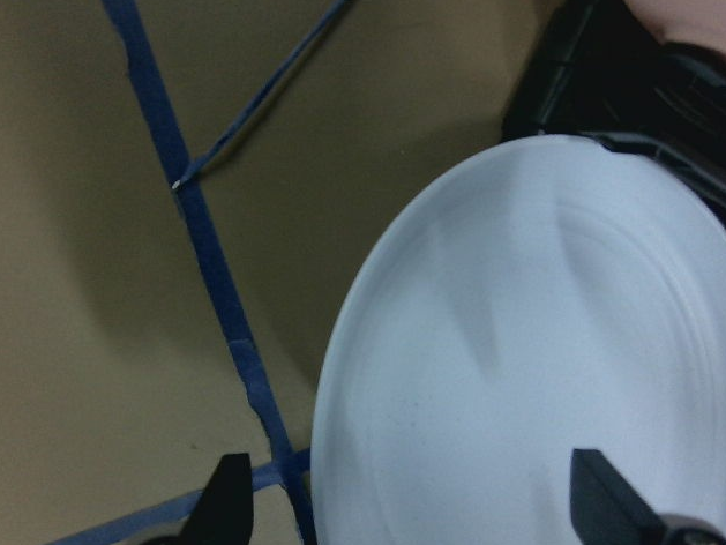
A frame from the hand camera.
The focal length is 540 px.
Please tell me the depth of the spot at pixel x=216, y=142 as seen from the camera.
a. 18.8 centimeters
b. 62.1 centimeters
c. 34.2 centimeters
a. 18.8 centimeters
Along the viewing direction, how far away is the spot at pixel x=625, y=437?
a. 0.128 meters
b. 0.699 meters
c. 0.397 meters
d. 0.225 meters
d. 0.225 meters
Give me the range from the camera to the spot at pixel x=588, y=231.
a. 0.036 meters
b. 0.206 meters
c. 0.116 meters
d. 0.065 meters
b. 0.206 meters
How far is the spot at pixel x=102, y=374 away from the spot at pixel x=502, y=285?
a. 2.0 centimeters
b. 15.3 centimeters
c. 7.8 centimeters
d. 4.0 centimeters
b. 15.3 centimeters
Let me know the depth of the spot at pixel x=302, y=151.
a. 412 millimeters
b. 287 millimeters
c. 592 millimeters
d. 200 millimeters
d. 200 millimeters
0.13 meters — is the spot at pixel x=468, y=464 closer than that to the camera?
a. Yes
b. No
b. No
